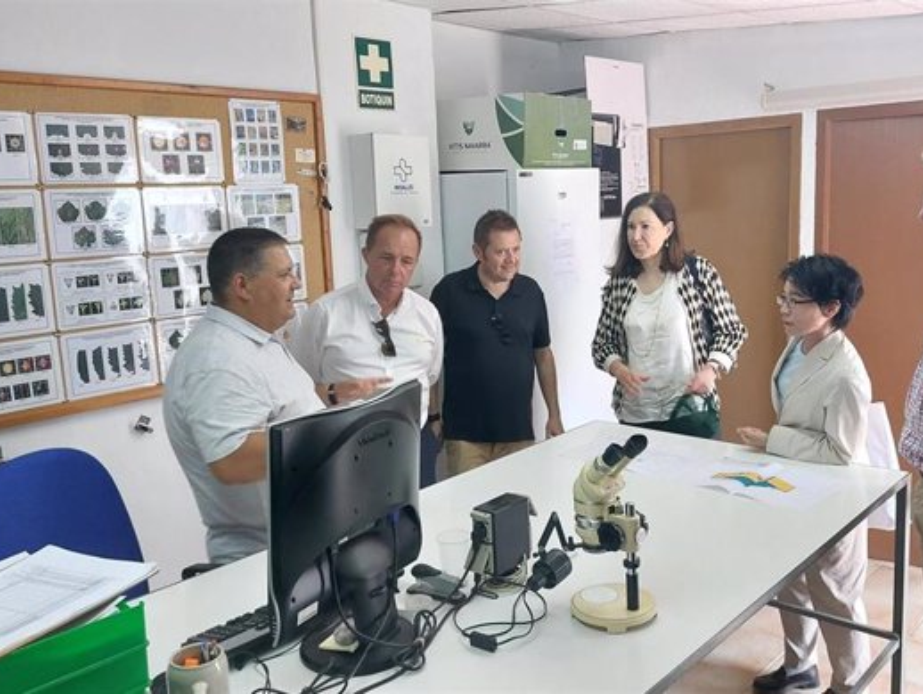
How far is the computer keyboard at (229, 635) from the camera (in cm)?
154.6
